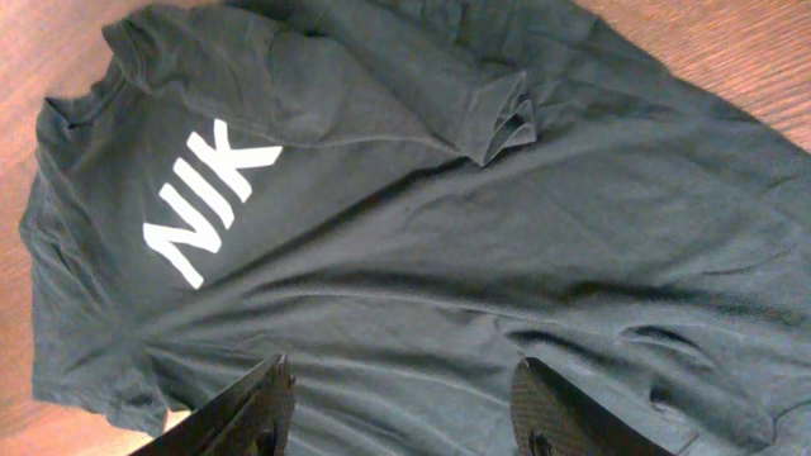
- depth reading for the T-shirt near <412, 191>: 0.33 metres
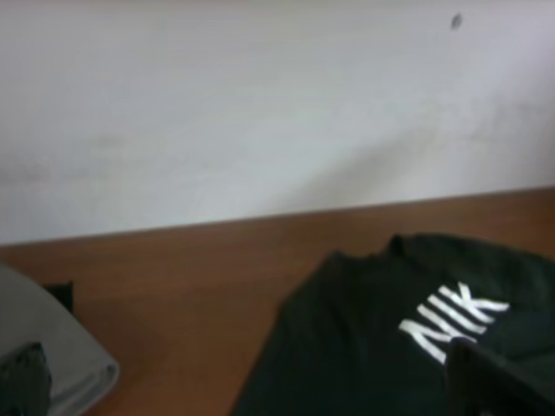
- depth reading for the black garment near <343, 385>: 0.48 metres
